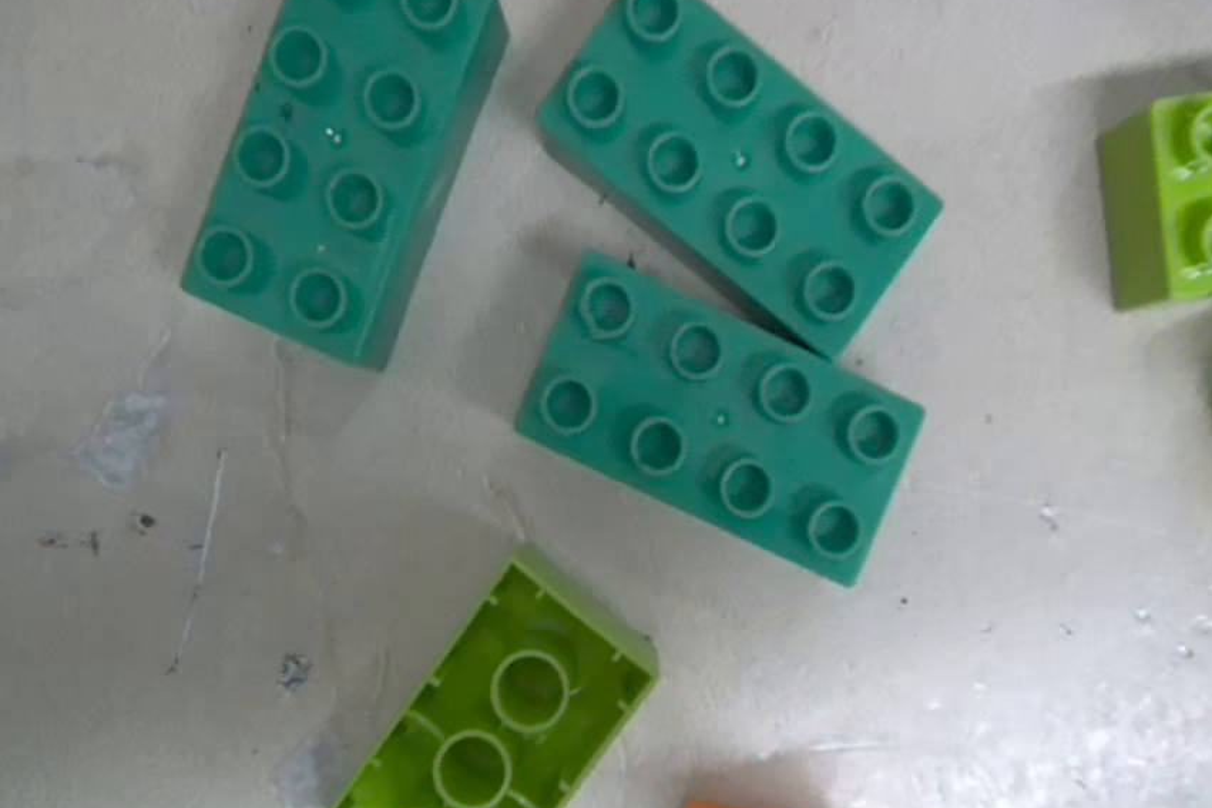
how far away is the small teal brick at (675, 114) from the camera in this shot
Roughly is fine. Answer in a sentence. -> The camera is separated from the small teal brick at (675, 114) by 16cm.
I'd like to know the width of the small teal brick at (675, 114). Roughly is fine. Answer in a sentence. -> The small teal brick at (675, 114) is approximately 3cm in width.
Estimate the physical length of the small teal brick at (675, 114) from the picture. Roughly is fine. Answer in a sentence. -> In the real world, the longest dimension of the small teal brick at (675, 114) is about 6cm.
